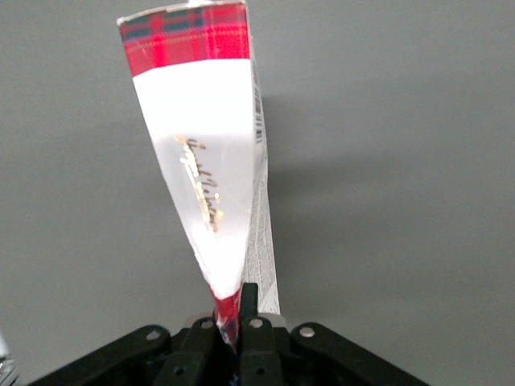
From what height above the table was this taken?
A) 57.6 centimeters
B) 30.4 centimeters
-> B) 30.4 centimeters
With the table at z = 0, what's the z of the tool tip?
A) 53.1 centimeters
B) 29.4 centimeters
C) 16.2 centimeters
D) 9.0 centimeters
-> C) 16.2 centimeters
